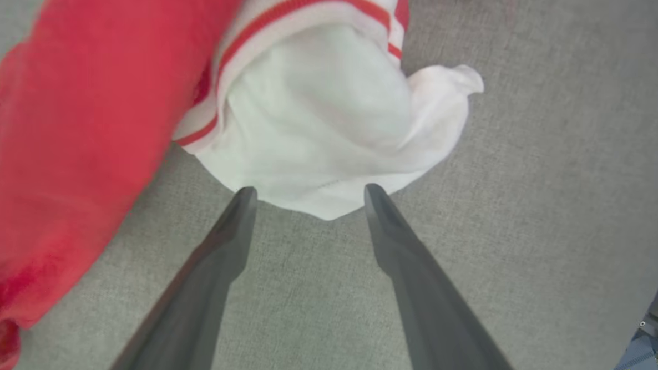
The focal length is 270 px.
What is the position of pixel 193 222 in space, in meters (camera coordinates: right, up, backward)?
(-0.067, -0.019, -0.133)

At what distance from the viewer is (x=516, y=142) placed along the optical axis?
129 millimetres

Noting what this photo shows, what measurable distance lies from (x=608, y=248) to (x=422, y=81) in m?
0.15

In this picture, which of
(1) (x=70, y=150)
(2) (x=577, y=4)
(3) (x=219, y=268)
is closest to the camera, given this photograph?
(3) (x=219, y=268)

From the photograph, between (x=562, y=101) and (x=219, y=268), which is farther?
(x=562, y=101)

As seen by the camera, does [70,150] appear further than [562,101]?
No

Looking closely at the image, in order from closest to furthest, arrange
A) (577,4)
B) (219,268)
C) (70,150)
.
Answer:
(219,268) → (70,150) → (577,4)

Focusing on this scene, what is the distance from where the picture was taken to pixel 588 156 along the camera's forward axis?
13.4 cm

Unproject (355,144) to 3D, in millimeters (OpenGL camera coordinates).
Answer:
(10, 14, -95)

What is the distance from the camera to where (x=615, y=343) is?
0.17 meters

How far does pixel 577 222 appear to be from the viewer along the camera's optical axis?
0.14 meters

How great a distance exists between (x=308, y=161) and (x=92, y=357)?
17.6cm

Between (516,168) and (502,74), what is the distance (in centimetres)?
4.6

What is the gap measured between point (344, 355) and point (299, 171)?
107 mm

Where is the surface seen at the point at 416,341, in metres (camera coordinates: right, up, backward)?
(0.021, -0.037, -0.065)

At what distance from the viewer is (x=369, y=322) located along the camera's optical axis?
0.465 feet

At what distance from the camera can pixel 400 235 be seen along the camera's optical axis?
7.8cm

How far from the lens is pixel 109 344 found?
146 mm

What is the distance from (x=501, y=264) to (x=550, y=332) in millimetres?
59

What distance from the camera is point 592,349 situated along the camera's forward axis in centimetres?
16.2

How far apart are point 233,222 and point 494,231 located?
12.5 centimetres

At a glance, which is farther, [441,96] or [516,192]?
[516,192]

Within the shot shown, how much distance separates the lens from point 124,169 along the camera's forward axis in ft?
0.32
